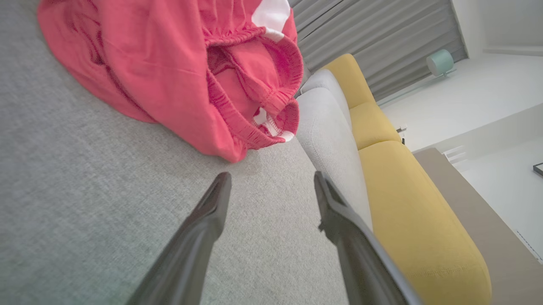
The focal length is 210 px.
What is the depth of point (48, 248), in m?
0.087
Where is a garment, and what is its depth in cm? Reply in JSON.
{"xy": [177, 72], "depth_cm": 12.4}
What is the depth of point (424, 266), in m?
0.721
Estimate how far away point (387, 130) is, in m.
1.739
